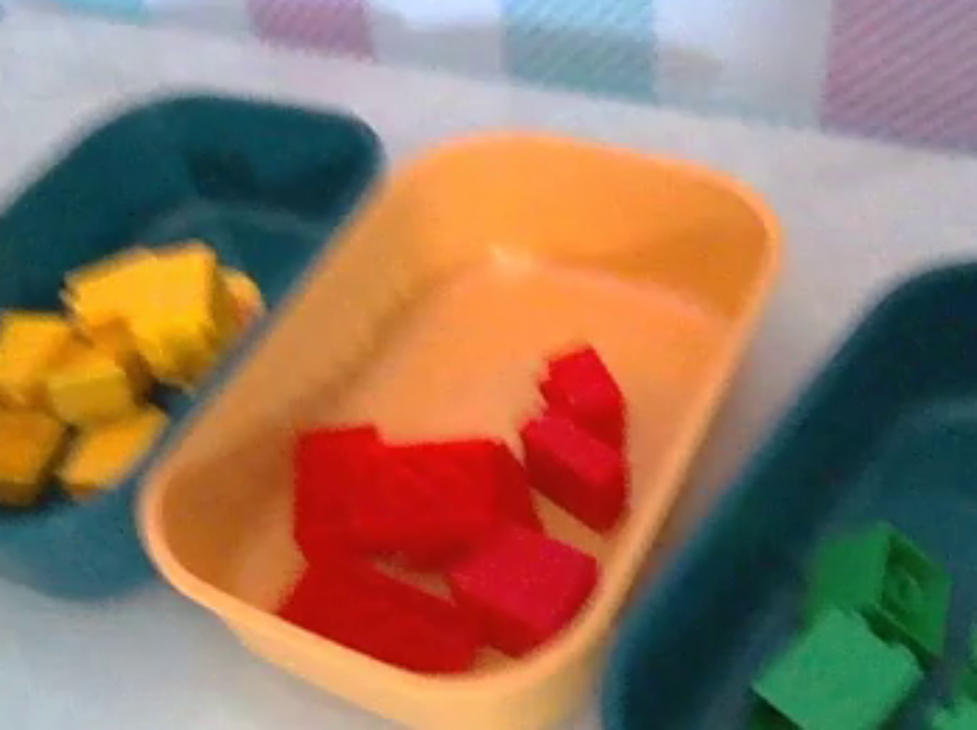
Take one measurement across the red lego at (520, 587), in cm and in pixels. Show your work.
Physical span ~ 3.8 cm
Endpoints: (480, 624), (568, 546)
Apparent span = sqrt((568 - 480)**2 + (624 - 546)**2) = 118 px
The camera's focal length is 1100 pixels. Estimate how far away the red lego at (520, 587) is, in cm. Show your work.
Depth = focal length * physical span / apparent span = 1100 * 3.8 / 118 = 35.4 cm
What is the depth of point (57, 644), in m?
0.41
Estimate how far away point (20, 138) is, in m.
0.65
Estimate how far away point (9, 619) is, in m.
0.42
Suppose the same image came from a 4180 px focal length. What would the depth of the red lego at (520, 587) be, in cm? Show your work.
Depth = focal length * physical span / apparent span = 4180 * 3.8 / 118 = 134.6 cm
